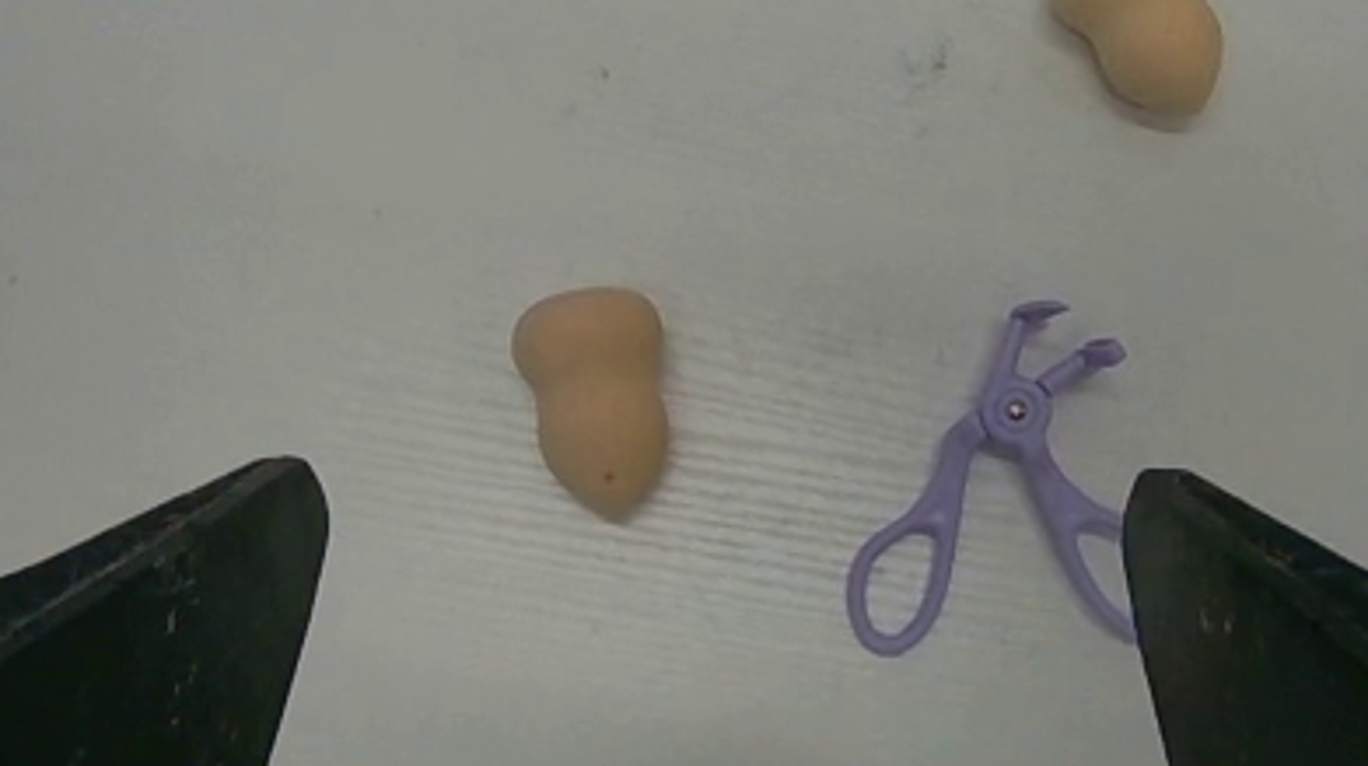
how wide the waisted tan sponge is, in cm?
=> 3
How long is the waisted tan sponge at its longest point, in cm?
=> 6
